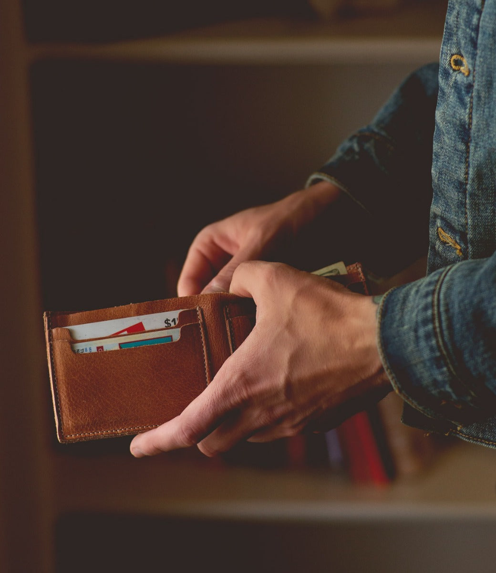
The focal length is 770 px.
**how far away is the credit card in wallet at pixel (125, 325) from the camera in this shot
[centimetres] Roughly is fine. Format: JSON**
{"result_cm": 53}

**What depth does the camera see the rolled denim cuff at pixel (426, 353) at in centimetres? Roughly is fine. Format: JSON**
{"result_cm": 44}

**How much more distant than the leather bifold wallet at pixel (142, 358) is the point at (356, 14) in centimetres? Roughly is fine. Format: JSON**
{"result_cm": 30}

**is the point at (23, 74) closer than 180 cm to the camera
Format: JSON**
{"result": true}

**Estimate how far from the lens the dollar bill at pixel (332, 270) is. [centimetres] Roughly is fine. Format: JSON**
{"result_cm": 56}

